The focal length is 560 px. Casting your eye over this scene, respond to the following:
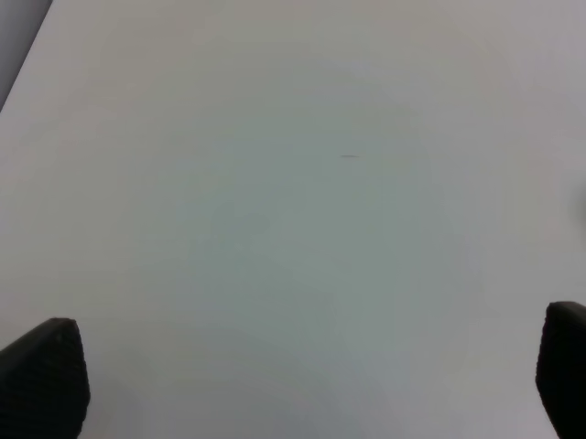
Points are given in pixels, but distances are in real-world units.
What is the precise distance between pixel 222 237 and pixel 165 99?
143 mm

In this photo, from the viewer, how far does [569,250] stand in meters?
0.410

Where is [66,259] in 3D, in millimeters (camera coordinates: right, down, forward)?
(-159, 27, 390)

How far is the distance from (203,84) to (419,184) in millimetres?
201

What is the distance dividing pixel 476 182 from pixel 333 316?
0.532 feet

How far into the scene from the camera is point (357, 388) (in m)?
0.351

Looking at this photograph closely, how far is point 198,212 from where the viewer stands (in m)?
0.413

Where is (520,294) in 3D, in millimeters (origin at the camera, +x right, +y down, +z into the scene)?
(156, 51, 390)

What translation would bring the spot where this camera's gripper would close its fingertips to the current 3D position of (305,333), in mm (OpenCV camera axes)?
(3, 47, 248)

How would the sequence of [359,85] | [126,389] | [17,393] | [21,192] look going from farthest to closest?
1. [359,85]
2. [21,192]
3. [126,389]
4. [17,393]

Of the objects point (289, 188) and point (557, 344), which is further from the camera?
point (289, 188)

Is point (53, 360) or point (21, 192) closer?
point (53, 360)

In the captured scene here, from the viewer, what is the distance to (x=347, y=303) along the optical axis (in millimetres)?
381

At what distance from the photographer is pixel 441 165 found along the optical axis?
1.461ft

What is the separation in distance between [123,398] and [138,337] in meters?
0.039

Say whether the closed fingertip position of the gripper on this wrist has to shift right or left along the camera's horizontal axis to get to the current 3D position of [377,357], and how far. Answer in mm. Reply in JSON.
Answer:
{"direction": "right", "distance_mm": 49}

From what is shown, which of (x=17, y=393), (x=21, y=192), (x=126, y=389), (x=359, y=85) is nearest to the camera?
(x=17, y=393)

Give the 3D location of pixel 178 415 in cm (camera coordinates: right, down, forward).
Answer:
(-7.1, 11.8, 33.8)

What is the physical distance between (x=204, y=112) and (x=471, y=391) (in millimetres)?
293

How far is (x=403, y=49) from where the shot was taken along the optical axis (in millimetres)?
513

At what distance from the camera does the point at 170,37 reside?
507 mm

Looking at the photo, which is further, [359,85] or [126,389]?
[359,85]

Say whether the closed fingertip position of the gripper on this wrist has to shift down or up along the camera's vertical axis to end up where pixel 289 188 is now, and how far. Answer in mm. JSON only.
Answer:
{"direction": "up", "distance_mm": 52}

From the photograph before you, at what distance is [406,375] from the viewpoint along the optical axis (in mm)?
357

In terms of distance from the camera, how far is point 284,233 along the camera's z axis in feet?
1.336

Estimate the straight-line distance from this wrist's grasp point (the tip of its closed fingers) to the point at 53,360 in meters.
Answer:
0.051

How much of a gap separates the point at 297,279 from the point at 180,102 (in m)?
0.188
